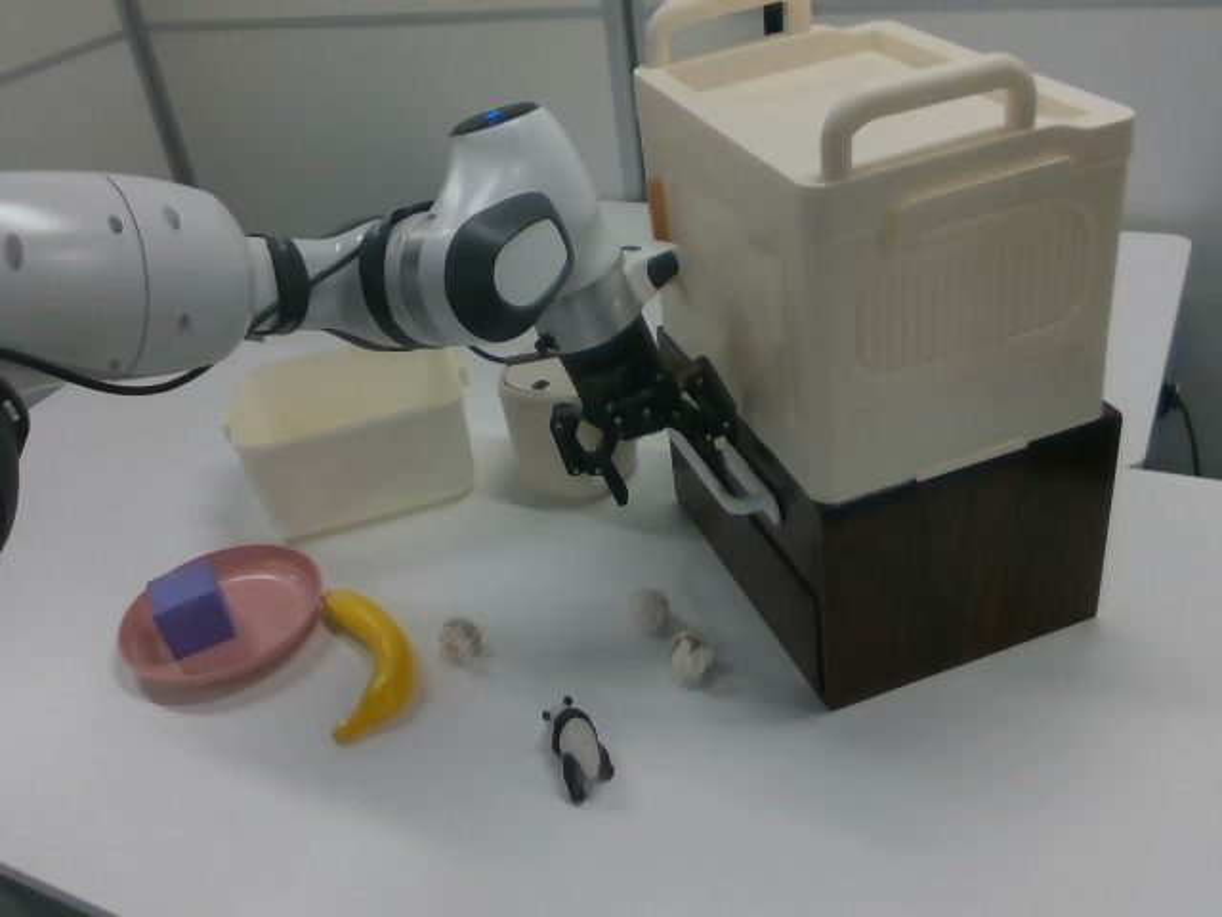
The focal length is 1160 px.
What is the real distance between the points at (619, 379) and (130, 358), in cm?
39.1
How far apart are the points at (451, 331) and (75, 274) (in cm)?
27.1
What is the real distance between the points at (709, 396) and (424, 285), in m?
0.26
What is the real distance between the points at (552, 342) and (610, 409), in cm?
8.8
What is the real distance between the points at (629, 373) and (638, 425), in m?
0.07
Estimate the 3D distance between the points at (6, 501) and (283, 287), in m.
0.29
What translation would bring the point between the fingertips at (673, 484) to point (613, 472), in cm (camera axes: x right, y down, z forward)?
-5.1, -1.0, -0.1
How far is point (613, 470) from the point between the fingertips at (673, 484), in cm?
5.2
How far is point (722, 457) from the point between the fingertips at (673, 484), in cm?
5.4
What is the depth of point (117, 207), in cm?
58.1
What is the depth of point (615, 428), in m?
0.94
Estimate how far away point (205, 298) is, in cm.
60.7
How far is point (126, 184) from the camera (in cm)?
59.7
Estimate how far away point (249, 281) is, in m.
0.64
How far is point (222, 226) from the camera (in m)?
0.62
